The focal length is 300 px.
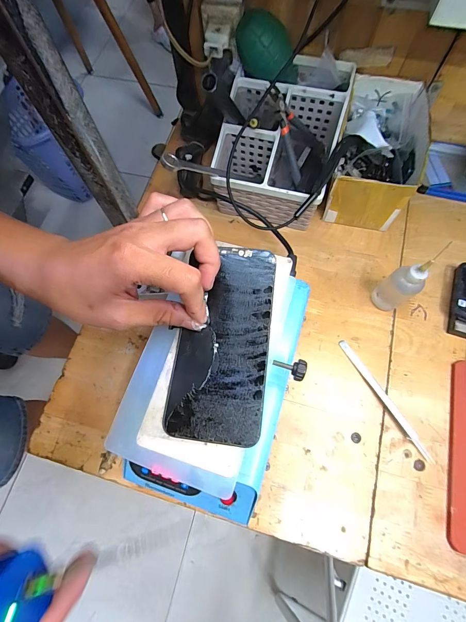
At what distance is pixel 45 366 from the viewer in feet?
3.65

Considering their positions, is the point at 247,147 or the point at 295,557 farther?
the point at 295,557

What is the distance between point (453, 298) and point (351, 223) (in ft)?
0.53

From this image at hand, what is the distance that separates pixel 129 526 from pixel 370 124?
1163mm

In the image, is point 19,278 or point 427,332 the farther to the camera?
point 427,332

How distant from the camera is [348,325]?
1.295 feet

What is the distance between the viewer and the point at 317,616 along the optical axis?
31.55 inches

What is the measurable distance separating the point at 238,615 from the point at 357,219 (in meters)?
1.06

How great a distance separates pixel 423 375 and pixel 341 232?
21.7 centimetres

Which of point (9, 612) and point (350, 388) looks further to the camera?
point (350, 388)

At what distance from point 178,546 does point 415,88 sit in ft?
3.91

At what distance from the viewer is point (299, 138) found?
447 mm

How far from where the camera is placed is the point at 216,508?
294mm

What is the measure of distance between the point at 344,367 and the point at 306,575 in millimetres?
807

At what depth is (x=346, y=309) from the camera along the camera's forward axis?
40.2cm

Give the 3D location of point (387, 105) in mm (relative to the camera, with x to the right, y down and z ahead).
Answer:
(214, -284, 421)

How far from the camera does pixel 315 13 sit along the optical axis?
35.3 centimetres

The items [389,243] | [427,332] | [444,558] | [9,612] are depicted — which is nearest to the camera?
[9,612]

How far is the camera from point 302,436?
1.161 feet

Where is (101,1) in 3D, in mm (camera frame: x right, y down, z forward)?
(-461, -1086, 1066)

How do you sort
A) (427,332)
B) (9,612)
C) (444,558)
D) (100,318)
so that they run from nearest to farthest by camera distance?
(9,612) → (100,318) → (444,558) → (427,332)

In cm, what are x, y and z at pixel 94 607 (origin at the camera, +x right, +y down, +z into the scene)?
(-39.9, 85.0, 87.1)

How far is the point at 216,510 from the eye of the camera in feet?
0.97
